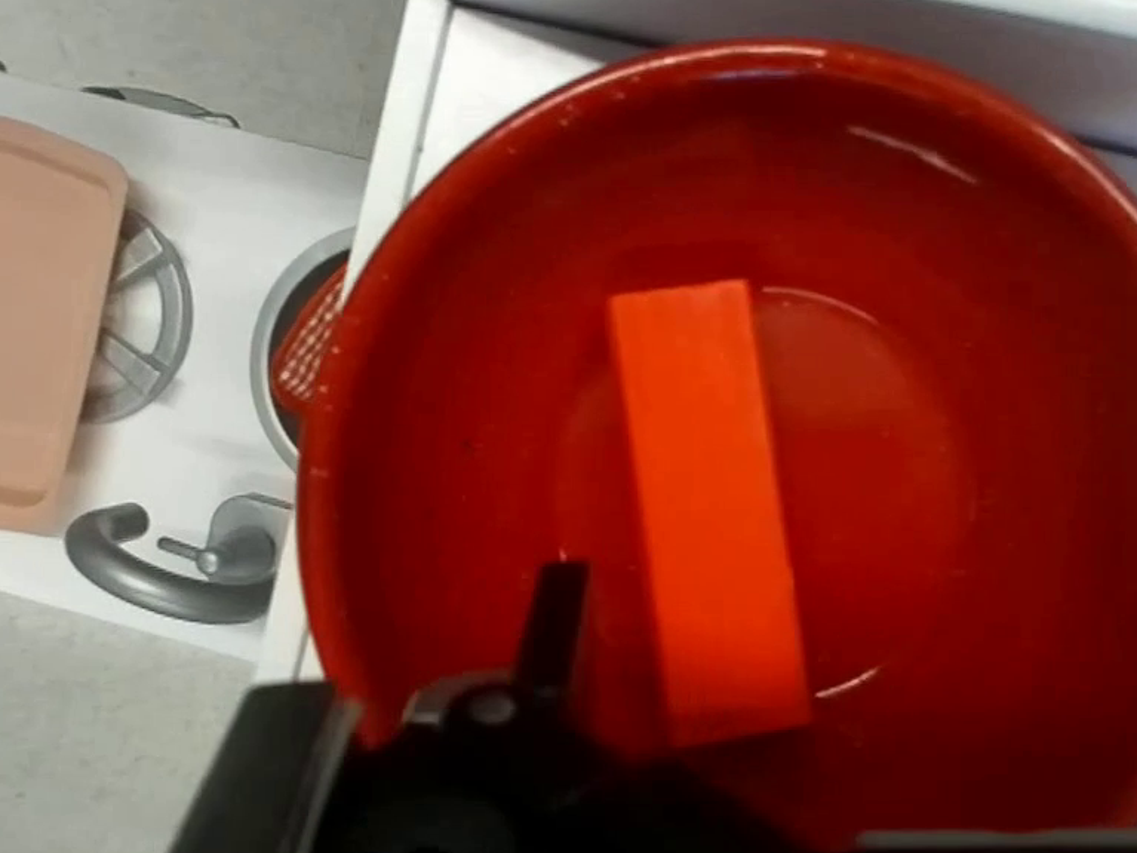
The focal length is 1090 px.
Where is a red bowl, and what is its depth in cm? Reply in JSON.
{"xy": [1026, 393], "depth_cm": 20.5}
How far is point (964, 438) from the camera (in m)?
0.222
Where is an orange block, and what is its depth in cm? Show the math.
Position in the image: (712, 515)
Edge pixels: (676, 288), (742, 737)
Apparent size = √((742 - 676)² + (737 - 288)²) = 454 px
Real size ≈ 9.0 cm
Depth = focal length × real size / apparent size = 1090 × 9.0 / 454 = 21.6 cm
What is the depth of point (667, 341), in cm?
21.4
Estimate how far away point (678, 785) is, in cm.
9.5
